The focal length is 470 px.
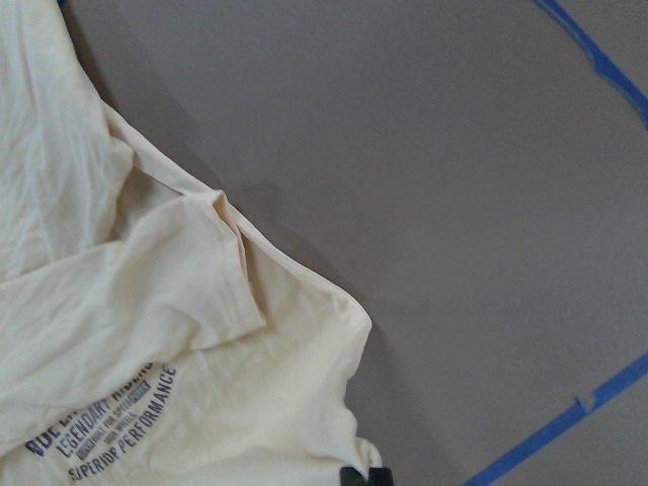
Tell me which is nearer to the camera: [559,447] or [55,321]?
[559,447]

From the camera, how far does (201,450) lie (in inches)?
12.17

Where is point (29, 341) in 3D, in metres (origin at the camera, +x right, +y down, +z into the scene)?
(-0.199, 0.067, 0.314)

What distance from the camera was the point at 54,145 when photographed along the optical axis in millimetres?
298

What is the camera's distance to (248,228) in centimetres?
29.0

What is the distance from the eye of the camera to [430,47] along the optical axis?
0.26 metres

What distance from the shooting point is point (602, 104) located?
0.815 feet

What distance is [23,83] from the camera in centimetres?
28.6

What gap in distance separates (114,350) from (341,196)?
17.7cm

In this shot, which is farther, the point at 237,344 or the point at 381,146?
the point at 237,344

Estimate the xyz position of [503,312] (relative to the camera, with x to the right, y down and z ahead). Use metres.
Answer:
(0.105, 0.042, 0.276)

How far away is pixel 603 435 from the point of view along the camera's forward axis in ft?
0.91

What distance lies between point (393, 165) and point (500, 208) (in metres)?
0.07

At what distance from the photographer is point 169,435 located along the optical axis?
1.028ft

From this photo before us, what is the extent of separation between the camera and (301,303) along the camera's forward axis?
0.29m

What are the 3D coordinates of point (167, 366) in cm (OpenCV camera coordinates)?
(-10.4, 8.2, 30.9)

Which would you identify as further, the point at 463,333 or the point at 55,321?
the point at 55,321

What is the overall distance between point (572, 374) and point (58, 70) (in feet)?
1.16

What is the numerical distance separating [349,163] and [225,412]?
0.18 m

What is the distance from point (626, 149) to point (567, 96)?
42 mm

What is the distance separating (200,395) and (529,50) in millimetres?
286
